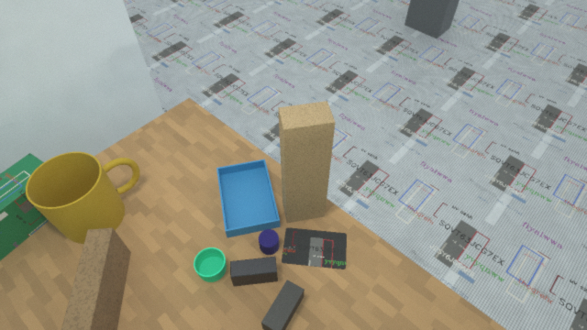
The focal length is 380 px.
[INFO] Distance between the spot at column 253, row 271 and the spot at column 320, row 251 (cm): 10.0
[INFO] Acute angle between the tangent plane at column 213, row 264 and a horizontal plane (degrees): 0
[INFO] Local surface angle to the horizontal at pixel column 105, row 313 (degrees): 90
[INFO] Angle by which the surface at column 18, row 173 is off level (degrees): 0
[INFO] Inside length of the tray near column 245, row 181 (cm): 10.8
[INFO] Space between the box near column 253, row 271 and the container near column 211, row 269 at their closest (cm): 0.8
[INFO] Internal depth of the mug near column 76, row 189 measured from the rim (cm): 8.7
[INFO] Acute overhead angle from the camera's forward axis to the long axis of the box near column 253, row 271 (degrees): 84
